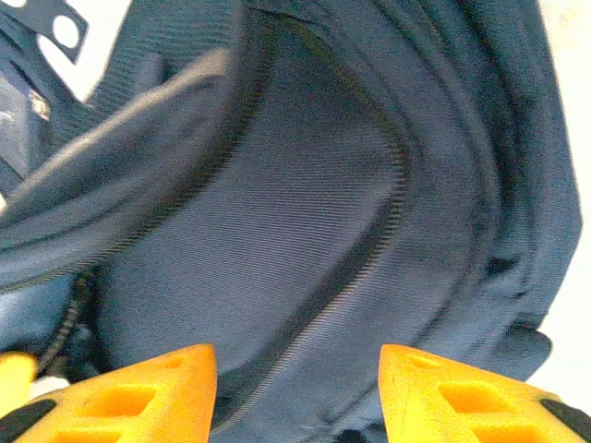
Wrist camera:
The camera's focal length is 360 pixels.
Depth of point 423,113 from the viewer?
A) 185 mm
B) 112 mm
B) 112 mm
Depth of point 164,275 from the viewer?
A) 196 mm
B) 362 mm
A) 196 mm
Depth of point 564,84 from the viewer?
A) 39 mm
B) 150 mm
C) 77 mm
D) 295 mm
B) 150 mm
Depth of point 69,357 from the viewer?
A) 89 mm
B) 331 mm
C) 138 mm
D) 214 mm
D) 214 mm
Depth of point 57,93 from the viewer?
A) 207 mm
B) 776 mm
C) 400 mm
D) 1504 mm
A) 207 mm
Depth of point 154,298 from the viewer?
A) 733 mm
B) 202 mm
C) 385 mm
B) 202 mm
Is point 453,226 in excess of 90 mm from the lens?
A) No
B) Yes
B) Yes
